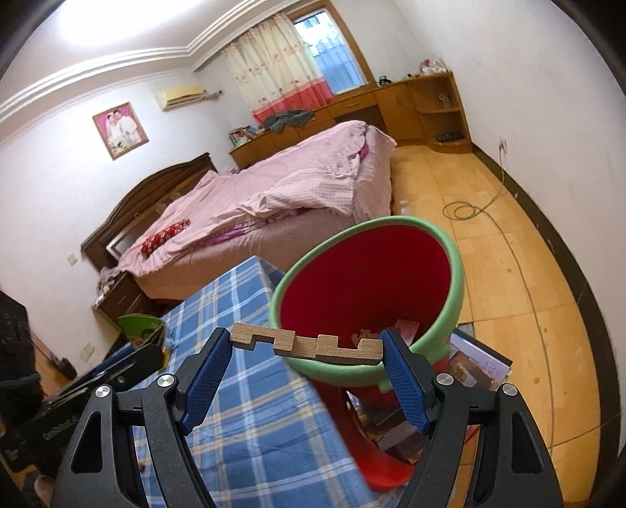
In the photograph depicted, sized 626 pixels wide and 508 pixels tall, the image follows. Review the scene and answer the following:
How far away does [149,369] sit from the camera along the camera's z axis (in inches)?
4.88

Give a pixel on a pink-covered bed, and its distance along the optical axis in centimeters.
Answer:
(294, 188), 83.1 centimeters

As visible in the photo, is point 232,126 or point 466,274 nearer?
point 466,274

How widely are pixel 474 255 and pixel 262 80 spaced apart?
3483 mm

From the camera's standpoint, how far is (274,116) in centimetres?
290.9

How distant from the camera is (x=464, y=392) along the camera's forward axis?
0.206 ft

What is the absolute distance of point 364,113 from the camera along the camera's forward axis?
248.2 cm

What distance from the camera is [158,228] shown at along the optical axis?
1.865 m

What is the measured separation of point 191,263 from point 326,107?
254.0 centimetres

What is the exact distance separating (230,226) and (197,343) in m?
0.762

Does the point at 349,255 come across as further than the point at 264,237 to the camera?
No

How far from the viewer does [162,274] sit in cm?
138.8

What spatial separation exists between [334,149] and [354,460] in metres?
1.316

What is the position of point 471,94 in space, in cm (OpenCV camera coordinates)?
(120.7, -127.7, 111.9)

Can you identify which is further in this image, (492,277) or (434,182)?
(434,182)

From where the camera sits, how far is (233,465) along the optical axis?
0.588 feet

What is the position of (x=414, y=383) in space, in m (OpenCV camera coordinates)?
(0.038, 0.041, 0.073)

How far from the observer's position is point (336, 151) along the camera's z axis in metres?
1.147
